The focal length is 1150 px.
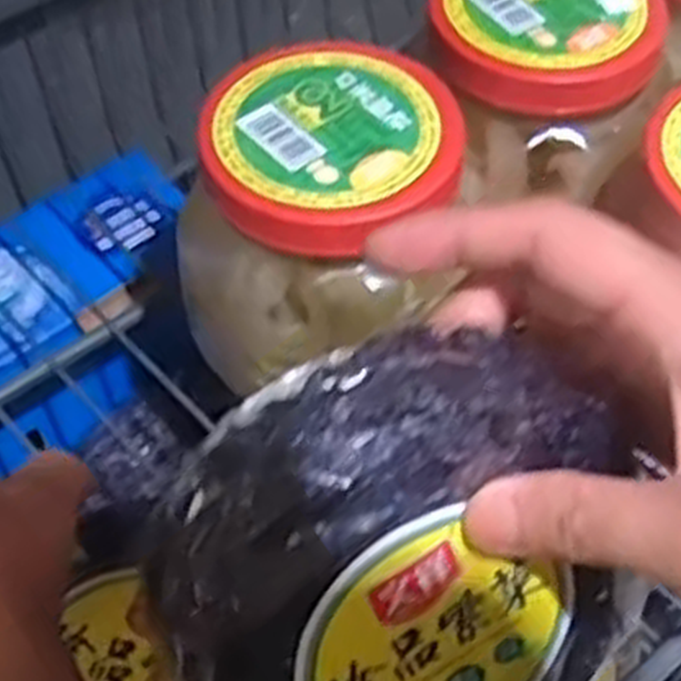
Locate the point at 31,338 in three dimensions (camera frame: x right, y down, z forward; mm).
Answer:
(-145, 0, 558)

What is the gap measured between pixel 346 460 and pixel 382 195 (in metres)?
0.120

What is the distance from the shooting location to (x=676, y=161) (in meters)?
0.378

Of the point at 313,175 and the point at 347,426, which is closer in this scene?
the point at 347,426

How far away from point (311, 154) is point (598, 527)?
0.169 m

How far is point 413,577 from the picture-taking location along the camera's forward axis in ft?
0.972

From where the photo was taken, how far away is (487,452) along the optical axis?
0.962 ft

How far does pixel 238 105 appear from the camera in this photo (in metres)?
0.398

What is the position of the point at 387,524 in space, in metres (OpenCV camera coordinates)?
(0.012, 0.047, 0.288)

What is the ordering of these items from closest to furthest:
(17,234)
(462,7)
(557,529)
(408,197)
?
(557,529) → (408,197) → (462,7) → (17,234)

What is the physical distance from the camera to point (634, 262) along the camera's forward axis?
0.927ft

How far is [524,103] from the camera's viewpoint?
415 mm

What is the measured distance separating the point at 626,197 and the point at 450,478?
0.606ft

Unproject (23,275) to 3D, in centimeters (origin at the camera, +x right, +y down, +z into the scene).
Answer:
(-15.3, -3.1, 57.7)

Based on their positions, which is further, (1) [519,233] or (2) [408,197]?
(2) [408,197]

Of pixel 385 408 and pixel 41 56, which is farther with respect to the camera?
pixel 41 56

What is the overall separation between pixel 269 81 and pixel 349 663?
0.204 metres

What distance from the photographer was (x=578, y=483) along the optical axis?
0.921 ft

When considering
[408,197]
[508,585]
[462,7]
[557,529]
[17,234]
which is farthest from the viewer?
[17,234]

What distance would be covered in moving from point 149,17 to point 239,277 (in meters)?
0.285

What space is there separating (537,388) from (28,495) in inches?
5.83

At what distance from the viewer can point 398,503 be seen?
0.945ft

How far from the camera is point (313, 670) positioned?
0.298m
